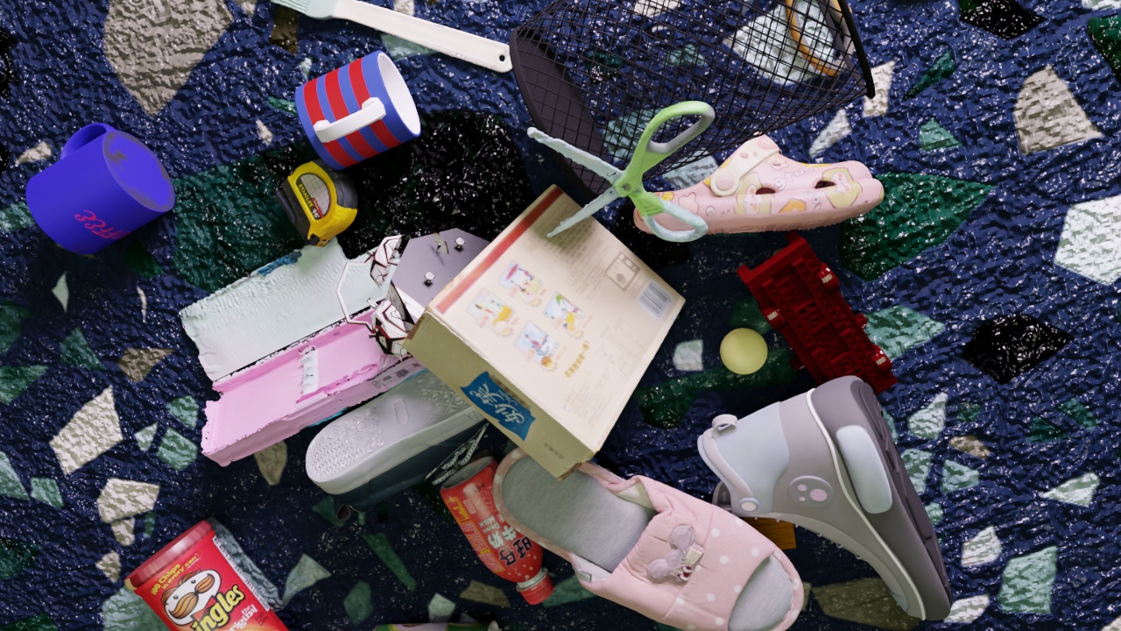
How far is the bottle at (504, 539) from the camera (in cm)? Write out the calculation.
Edge pixels: (462, 467), (534, 605)
Real span across the view ≈ 14.3 cm
Span in the image = √((534 − 462)² + (605 − 467)²) = 156 px
Focal length ≈ 800 px
Depth = focal length × real span ÷ span in the image = 800 × 14.3 ÷ 156 = 73.3 cm
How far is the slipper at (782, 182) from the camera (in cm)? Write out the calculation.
Edge pixels: (657, 194), (880, 182)
Real span across the view ≈ 17.9 cm
Span in the image = √((880 − 657)² + (194 − 182)²) = 223 px
Depth = focal length × real span ÷ span in the image = 800 × 17.9 ÷ 223 = 64.2 cm
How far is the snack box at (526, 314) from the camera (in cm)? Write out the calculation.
Edge pixels: (439, 291), (607, 437)
Real span across the view ≈ 17.3 cm
Span in the image = √((607 − 439)² + (437 − 291)²) = 223 px
Depth = focal length × real span ÷ span in the image = 800 × 17.3 ÷ 223 = 62.1 cm
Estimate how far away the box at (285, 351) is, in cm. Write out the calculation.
Edge pixels: (189, 338), (401, 237)
Real span across the view ≈ 21.4 cm
Span in the image = √((401 − 189)² + (338 − 237)²) = 235 px
Depth = focal length × real span ÷ span in the image = 800 × 21.4 ÷ 235 = 72.9 cm
